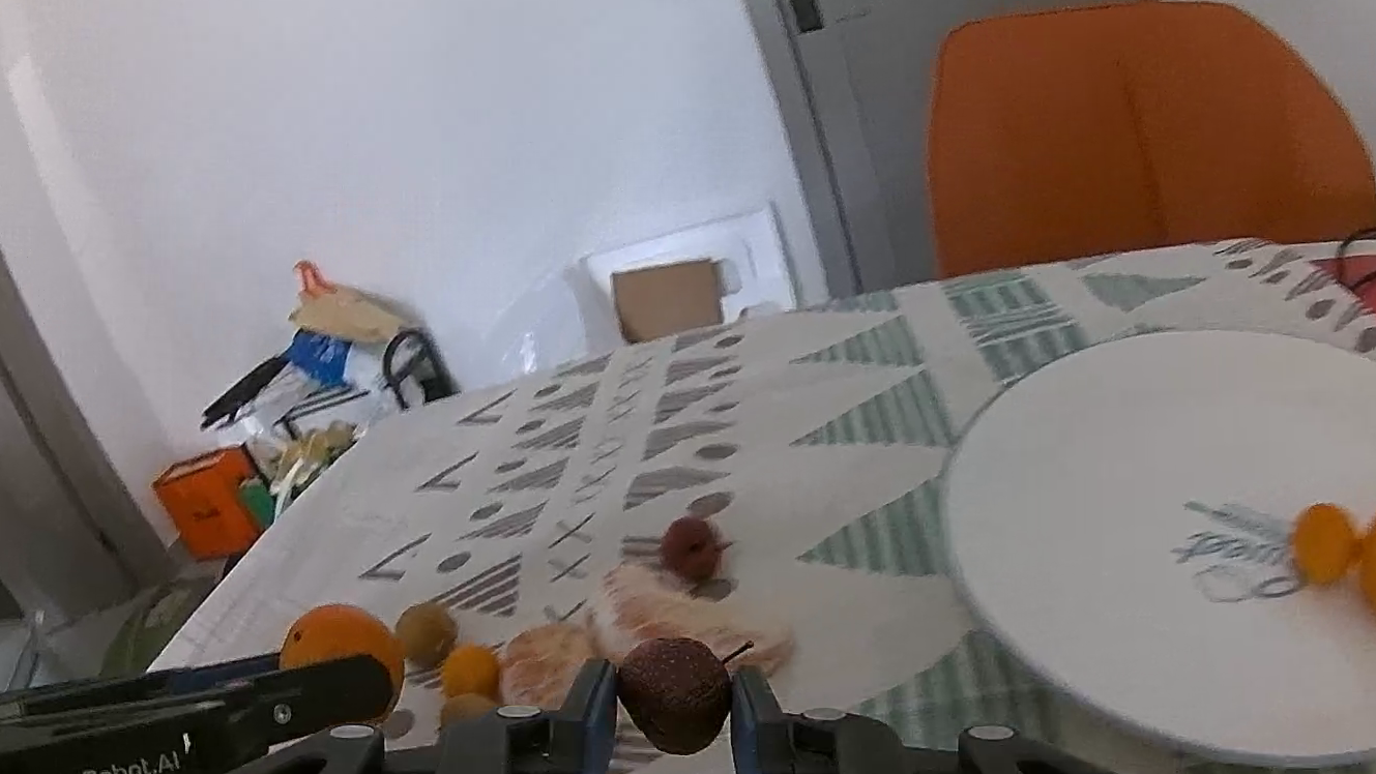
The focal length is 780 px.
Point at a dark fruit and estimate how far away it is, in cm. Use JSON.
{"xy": [670, 681], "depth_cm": 13.0}
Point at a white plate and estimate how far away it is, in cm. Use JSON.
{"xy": [1124, 499], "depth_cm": 24.1}
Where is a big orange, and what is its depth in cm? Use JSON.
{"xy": [331, 630], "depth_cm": 20.9}
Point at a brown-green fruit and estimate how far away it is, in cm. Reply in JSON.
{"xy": [429, 630], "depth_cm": 29.9}
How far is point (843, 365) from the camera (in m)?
0.402
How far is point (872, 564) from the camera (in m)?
0.269
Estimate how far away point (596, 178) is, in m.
1.624
